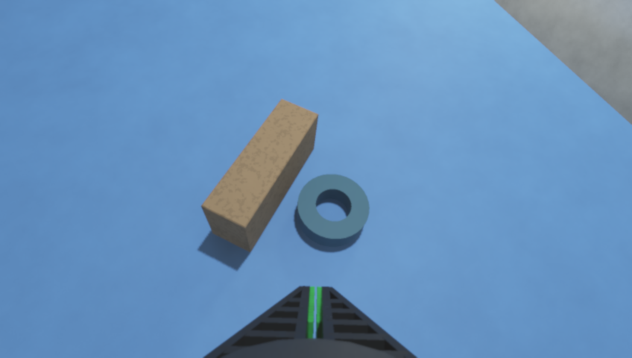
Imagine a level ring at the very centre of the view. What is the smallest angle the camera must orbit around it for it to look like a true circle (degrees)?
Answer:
32
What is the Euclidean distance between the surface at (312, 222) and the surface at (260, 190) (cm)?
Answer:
5.7
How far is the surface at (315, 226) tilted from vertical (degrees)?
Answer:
90
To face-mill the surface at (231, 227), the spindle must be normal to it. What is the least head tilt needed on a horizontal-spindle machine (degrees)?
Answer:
0
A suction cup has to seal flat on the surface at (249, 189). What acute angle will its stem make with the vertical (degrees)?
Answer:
0
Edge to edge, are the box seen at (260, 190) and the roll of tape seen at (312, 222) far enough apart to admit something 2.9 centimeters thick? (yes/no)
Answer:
No.
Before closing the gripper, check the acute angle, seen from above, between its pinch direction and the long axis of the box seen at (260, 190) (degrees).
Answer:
66
